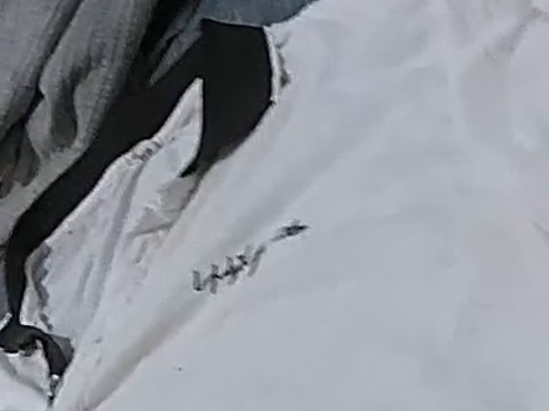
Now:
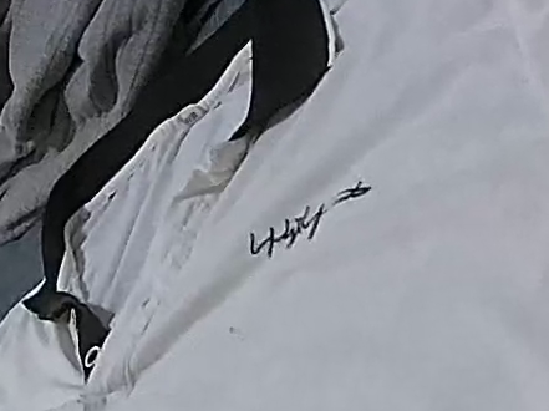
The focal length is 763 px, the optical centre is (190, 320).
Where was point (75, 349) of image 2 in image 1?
[42, 379]
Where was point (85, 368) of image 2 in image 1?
[49, 397]
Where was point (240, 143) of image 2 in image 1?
[189, 180]
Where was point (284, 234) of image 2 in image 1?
[226, 272]
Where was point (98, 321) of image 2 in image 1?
[62, 353]
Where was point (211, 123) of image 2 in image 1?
[164, 159]
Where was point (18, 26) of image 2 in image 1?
out of view
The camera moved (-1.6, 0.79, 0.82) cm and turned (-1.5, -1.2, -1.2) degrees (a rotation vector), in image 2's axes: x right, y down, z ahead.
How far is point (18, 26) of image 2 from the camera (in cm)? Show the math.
Same point in image 1: out of view, so can't triangulate
Depth ≈ 67.6 cm
